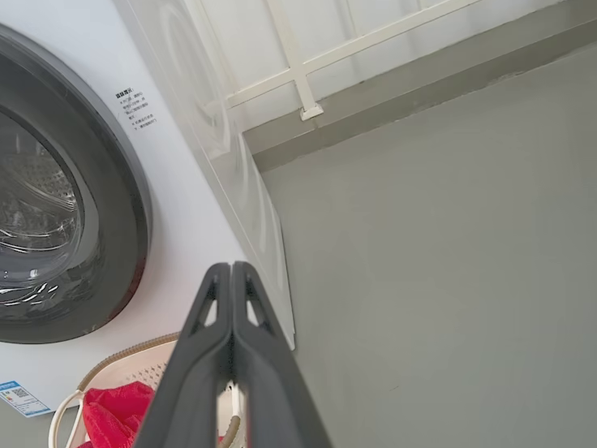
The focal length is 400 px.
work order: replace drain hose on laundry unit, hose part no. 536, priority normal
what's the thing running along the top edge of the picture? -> a white railing
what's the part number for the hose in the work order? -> the hose part number is 536.
Range to the white railing at (301, 72)? (in mm) -> ~1305 mm.
Camera-wise, point (438, 122) or point (381, 253), which is closer? -> Point (381, 253).
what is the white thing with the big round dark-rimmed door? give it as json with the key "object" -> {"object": "washing machine"}
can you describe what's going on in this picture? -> it's a tilted view of a plain grey floor with a white front-loading appliance on the left and a pale railing along the top. a grey gripper reaches in from the bottom, next to a light-coloured basket with something red in it.
